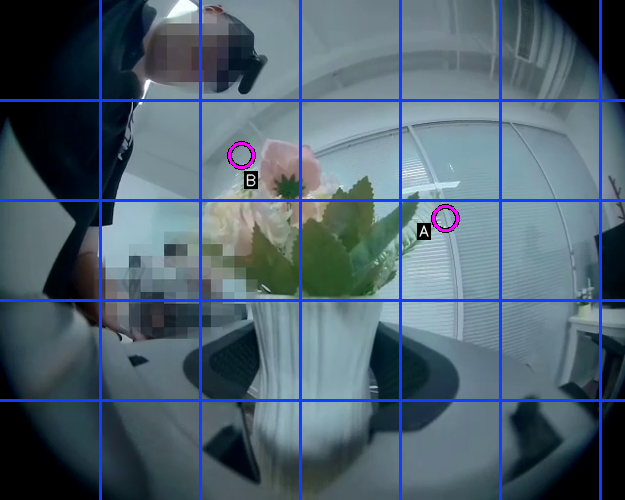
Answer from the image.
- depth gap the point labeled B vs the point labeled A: 1.39 m
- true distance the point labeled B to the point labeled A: 2.79 m
